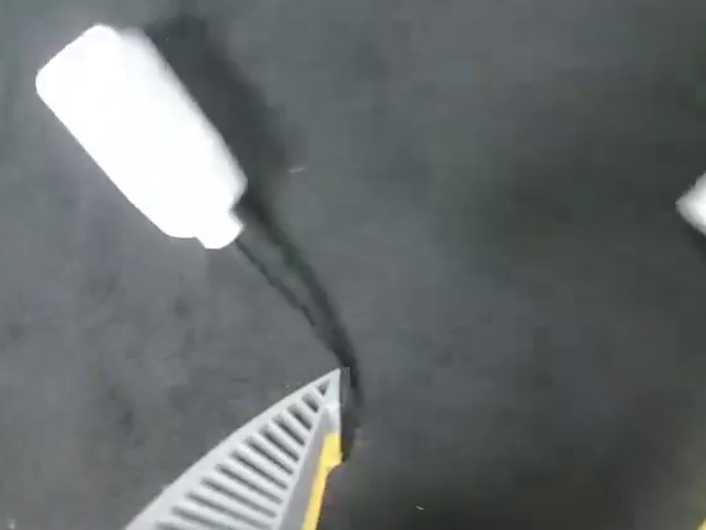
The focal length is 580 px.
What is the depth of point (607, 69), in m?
0.16
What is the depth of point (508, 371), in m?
0.20
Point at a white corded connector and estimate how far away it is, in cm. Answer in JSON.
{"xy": [108, 85], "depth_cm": 13.5}
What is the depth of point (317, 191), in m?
0.17
